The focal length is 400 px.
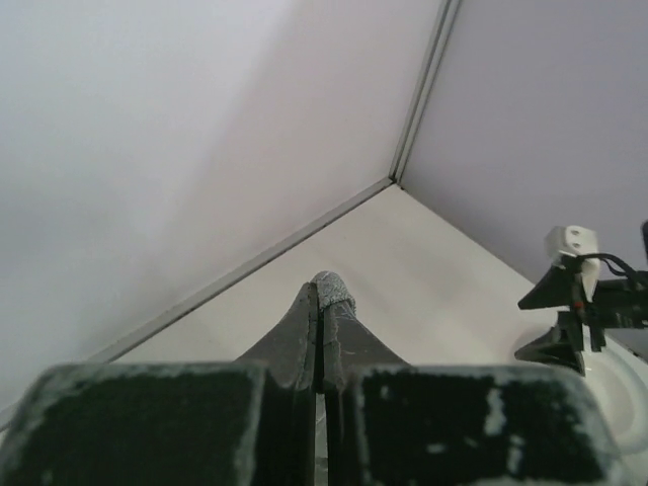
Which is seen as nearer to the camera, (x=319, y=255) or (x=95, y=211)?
(x=95, y=211)

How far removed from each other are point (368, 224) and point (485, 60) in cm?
40.5

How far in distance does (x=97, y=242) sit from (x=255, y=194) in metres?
0.263

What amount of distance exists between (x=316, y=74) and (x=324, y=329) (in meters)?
0.587

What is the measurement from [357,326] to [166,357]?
0.639 m

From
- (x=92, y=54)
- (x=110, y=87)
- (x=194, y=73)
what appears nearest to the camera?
(x=92, y=54)

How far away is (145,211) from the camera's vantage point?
1.764ft

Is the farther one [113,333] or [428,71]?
[428,71]

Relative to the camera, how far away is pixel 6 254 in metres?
0.435

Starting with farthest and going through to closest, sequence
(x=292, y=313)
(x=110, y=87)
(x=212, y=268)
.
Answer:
(x=212, y=268) > (x=110, y=87) > (x=292, y=313)

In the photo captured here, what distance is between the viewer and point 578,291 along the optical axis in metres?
0.437

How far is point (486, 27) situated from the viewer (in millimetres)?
723

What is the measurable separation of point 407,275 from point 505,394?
80.4cm

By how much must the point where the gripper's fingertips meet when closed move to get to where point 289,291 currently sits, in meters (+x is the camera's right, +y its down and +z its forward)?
(-0.071, 0.073, 0.615)

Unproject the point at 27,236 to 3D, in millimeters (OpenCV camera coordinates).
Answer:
(-337, -8, 439)

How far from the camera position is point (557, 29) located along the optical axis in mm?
649

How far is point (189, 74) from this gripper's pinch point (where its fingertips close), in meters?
0.412

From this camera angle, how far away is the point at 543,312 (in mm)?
801

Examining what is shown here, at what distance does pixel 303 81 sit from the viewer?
1.979 feet

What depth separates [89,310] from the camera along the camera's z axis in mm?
572

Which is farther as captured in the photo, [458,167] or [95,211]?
[458,167]

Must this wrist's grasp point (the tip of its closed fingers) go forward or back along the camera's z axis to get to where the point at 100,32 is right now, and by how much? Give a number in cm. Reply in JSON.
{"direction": "forward", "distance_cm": 22.0}

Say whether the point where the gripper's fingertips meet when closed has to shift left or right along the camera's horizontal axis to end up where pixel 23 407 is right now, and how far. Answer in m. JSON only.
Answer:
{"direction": "left", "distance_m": 0.023}

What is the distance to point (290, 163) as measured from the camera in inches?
27.78

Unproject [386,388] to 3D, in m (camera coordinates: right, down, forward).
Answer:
(0.005, 0.012, 0.033)

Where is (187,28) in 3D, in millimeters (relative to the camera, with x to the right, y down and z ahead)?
(-152, -235, 426)

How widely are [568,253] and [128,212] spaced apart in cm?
53.2
